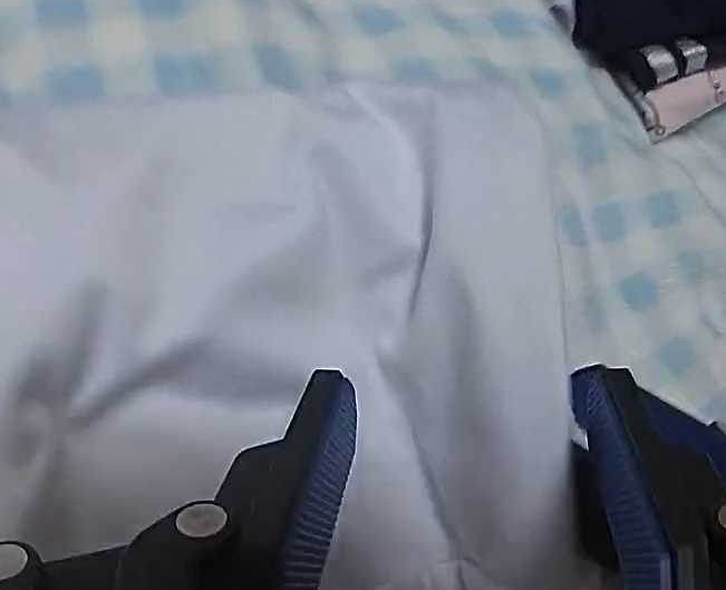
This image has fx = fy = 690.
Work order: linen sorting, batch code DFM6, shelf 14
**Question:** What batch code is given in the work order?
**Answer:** The batch code is DFM6.

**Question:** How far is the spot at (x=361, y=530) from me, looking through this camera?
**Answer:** 13.1 centimetres.

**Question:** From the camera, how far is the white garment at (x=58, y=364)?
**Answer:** 11.5 centimetres.

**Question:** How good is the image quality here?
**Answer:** The picture is rather soft and a little dim, with fine detail blurred.

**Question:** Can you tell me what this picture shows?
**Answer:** A black and blue gripper is positioned over a wrinkled white cloth lying on a pale checkered fabric, with some dark and pink items in the top right corner.

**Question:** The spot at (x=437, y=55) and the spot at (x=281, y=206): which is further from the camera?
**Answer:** The spot at (x=437, y=55).

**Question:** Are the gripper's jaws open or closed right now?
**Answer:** They are open.

